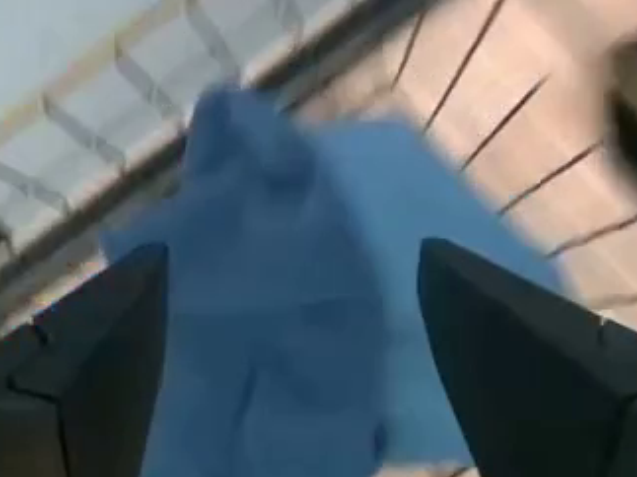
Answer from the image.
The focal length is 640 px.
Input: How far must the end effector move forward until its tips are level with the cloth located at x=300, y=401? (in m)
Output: 0.079 metres along the approach axis.
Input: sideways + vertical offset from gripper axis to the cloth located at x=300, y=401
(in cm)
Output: You'd move 1.4 centimetres right and 10.0 centimetres down.
